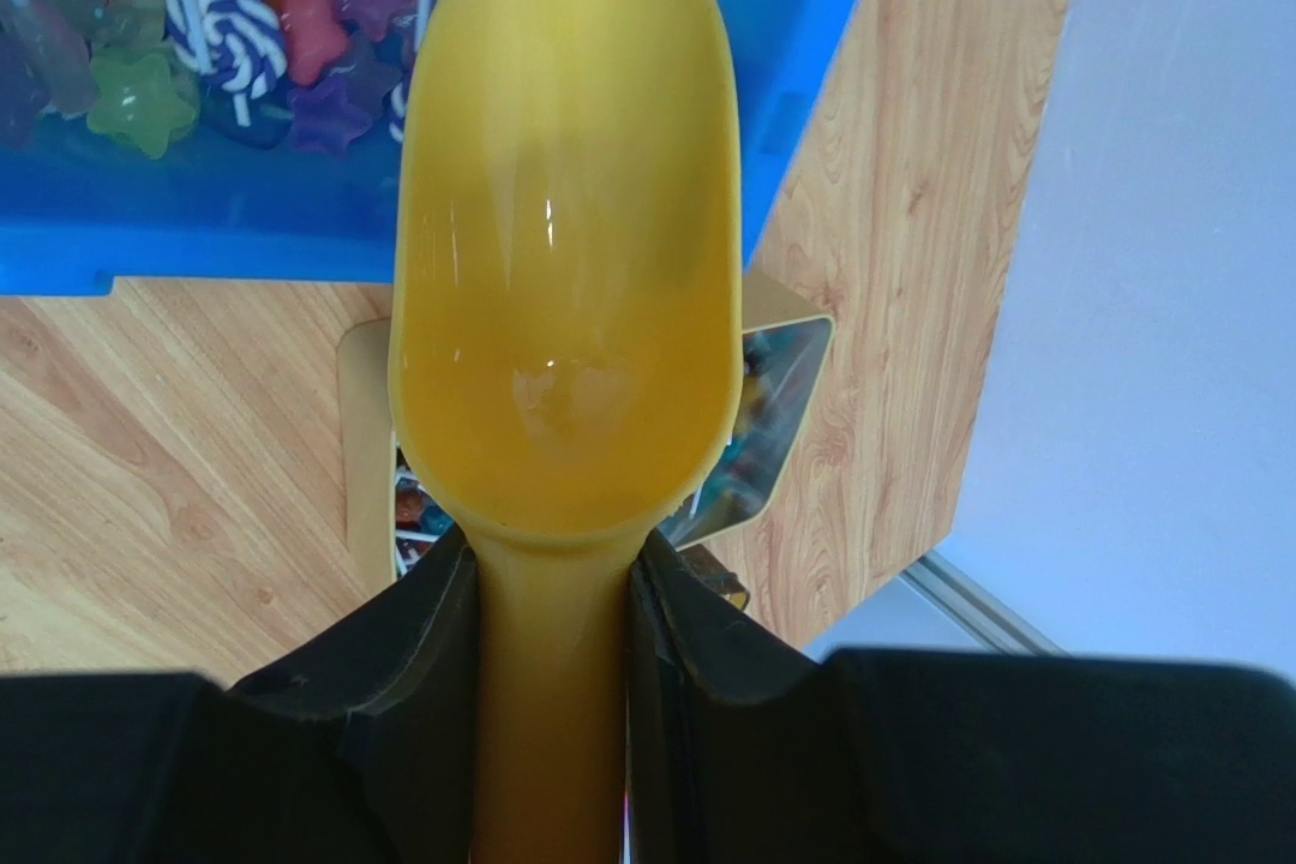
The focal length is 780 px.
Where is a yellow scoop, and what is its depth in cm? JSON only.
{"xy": [568, 270], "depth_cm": 12.9}
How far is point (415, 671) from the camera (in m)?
0.073
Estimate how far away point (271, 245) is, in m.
0.174
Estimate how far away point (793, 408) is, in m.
0.366
